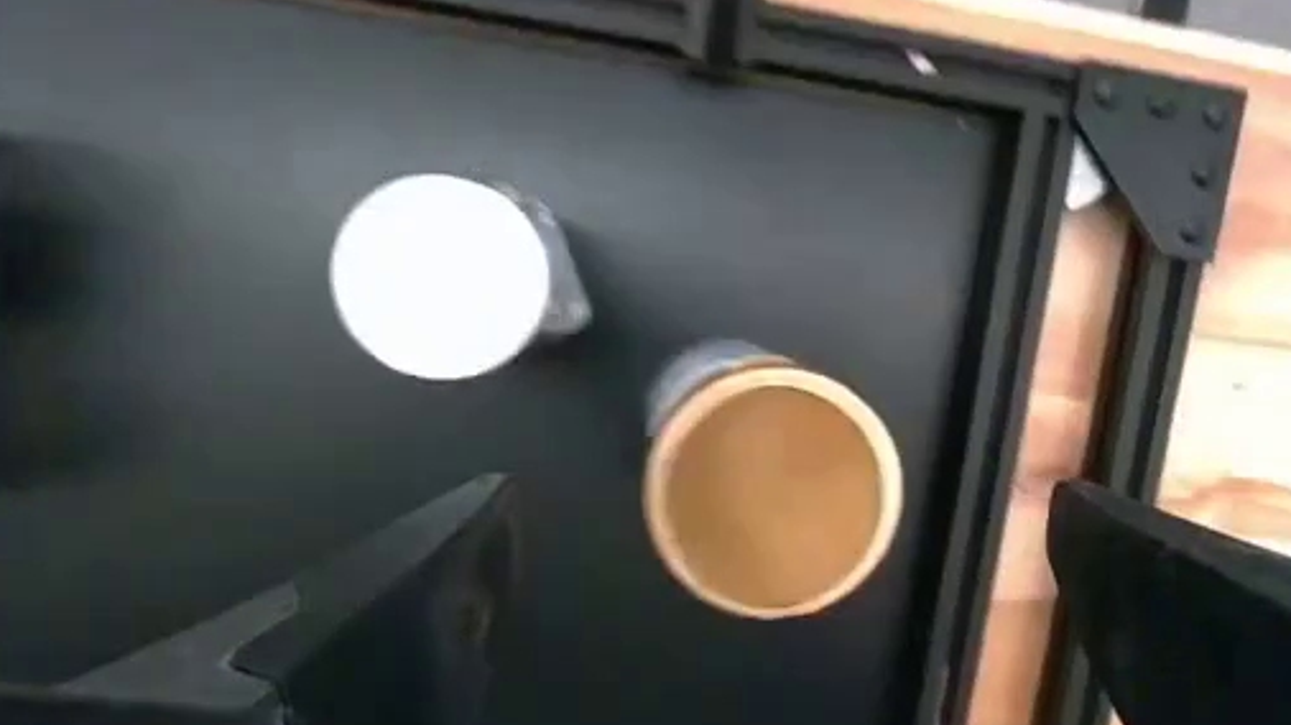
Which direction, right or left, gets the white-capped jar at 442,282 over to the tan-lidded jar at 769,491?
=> Right.
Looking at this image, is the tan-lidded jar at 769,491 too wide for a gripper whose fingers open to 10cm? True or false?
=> False.
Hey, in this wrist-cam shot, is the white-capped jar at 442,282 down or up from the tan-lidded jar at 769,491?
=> Up.
